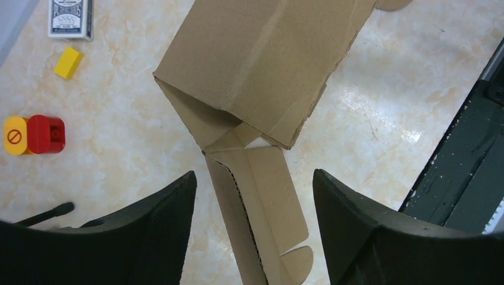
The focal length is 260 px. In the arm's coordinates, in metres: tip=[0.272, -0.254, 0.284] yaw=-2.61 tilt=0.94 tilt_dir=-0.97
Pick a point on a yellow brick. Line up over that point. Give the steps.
Yellow brick: pixel (71, 57)
Where the gripper would land: (270, 165)
Error right in the picture ≈ -0.333 m
Error up in the picture ≈ 0.177 m
Picture right, in the arm's axes = (cos(yaw), sin(yaw)) = (cos(-2.61), sin(-2.61)) = (-0.862, -0.507)
Picture up, in the arm's axes = (-sin(yaw), cos(yaw)) = (0.507, -0.862)
Move = error right × picture right + error up × picture up = -0.333 × (-0.862, -0.507) + 0.177 × (0.507, -0.862) = (0.377, 0.016) m
New position = tip + move = (0.272, -0.254) + (0.377, 0.016) = (0.649, -0.238) m
Distance to move = √(0.377² + 0.016²) = 0.377 m
Lined up to begin with (within 0.02 m)? 0.377 ≥ 0.02, so no
